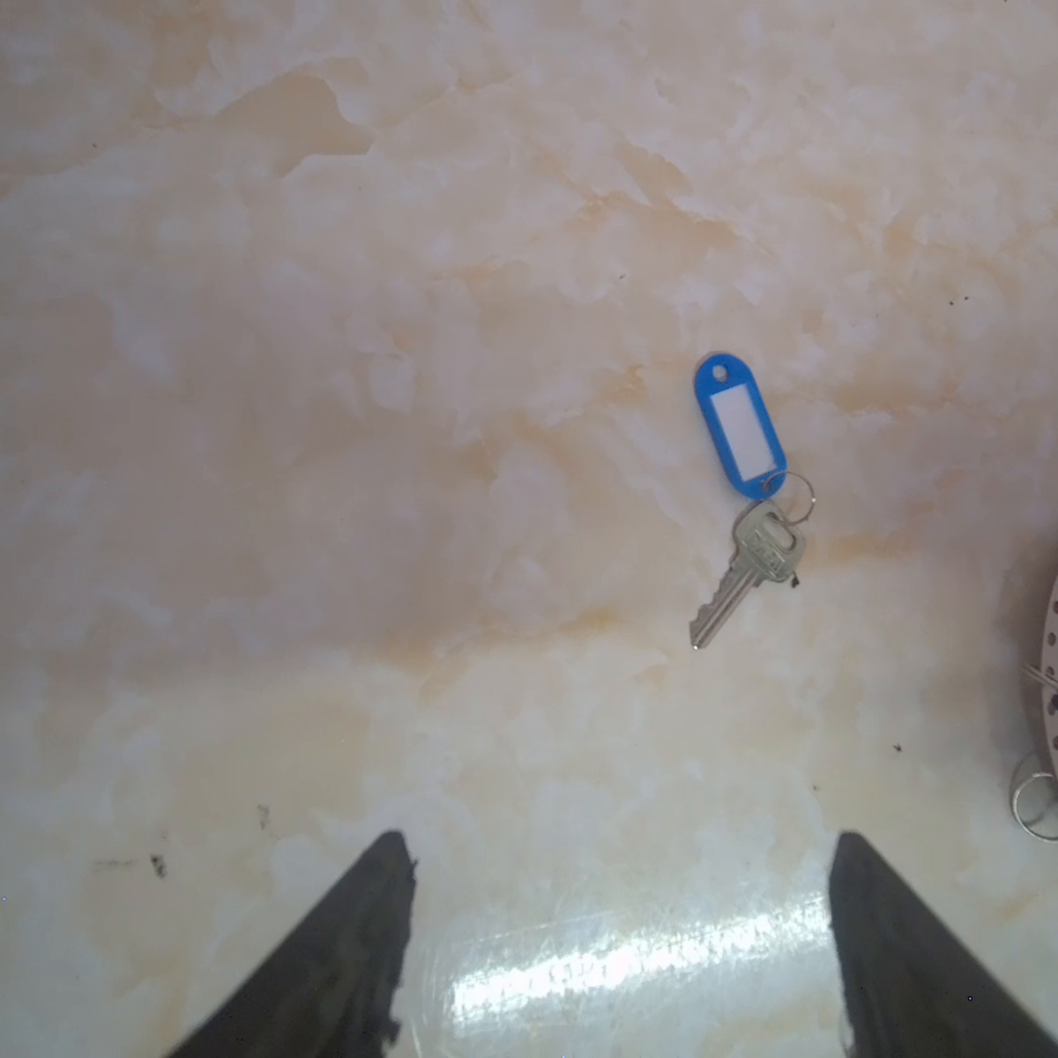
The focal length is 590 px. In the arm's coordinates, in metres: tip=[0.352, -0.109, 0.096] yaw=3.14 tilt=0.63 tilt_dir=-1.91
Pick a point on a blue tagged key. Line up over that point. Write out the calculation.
Blue tagged key: at (728, 394)
Spot straight below the gripper: (539, 746)
Gap right in the image: about 0.063 m
Gap up in the image: about 0.106 m
Image right, in the arm's axes = (cos(yaw), sin(yaw)) = (cos(3.14), sin(3.14)) = (-1.000, 0.002)
Image up, in the arm's axes = (-sin(yaw), cos(yaw)) = (-0.002, -1.000)
Move = gap right * image right + gap up * image up = 0.063 * (-1.000, 0.002) + 0.106 * (-0.002, -1.000) = (-0.063, -0.106) m
Goal = tip + move = (0.352, -0.109) + (-0.063, -0.106) = (0.289, -0.215) m
Length of the move = sqrt((-0.063)^2 + (-0.106)^2) = 0.123 m
Lined up before the move (within 0.02 m)? 0.123 >= 0.02, so no
